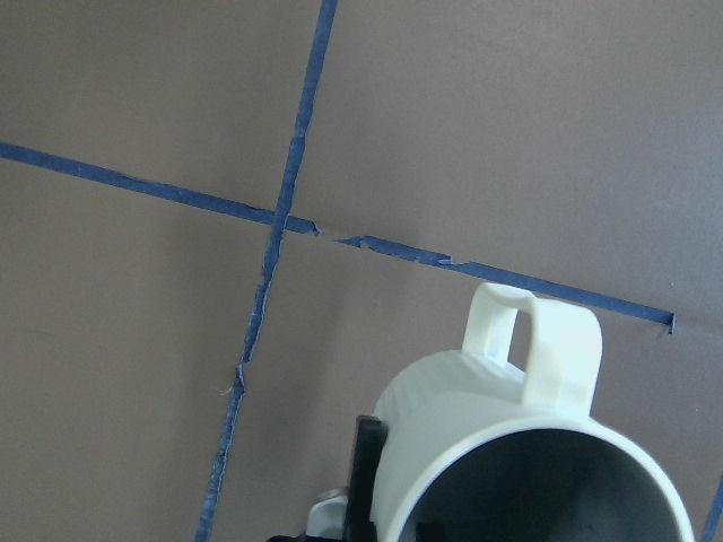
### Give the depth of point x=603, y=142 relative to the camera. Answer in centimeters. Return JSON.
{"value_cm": 37.9}

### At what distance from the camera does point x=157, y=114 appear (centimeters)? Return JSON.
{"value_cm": 34.8}

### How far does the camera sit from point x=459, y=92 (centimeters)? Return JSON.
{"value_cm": 36.5}

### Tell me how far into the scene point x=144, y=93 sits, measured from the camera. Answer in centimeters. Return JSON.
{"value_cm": 34.5}

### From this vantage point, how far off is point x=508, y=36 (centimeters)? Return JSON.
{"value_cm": 36.4}

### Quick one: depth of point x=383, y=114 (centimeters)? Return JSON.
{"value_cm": 36.2}

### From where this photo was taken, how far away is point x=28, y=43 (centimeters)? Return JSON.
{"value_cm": 33.5}

